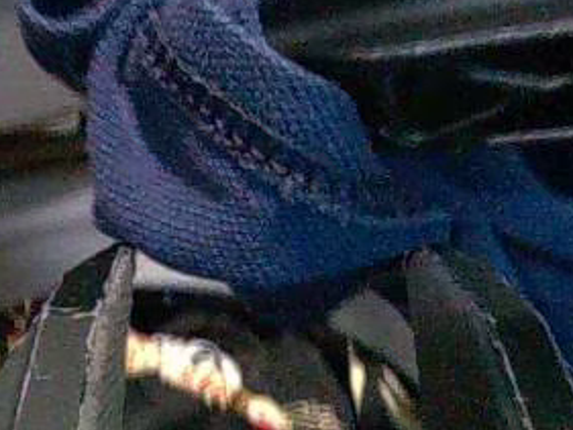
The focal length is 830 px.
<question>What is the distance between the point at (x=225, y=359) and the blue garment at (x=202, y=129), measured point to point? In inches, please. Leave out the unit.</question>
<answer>14.7</answer>
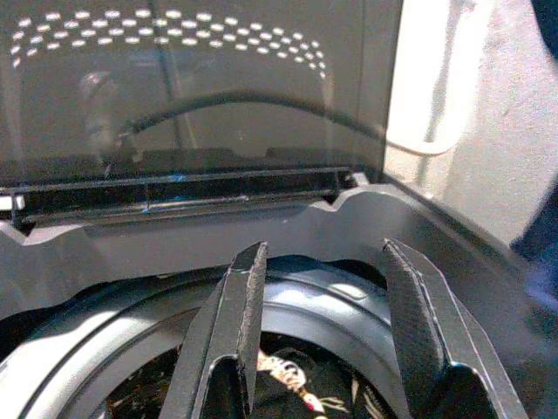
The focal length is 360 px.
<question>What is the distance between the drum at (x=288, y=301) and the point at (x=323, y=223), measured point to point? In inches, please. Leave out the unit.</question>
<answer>5.0</answer>
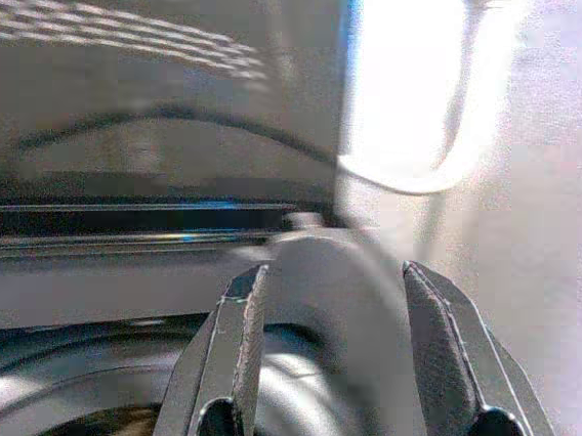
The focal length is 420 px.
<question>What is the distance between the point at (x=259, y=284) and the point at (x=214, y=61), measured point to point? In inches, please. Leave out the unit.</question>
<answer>9.5</answer>
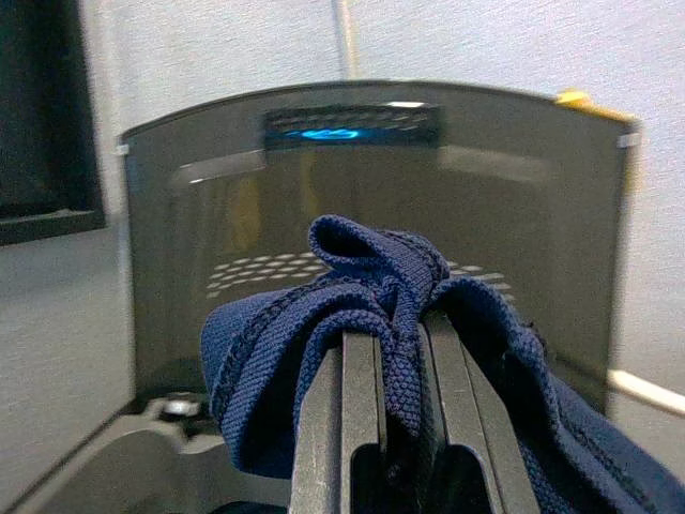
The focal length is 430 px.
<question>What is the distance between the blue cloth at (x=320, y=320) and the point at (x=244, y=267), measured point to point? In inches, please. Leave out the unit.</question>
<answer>12.5</answer>
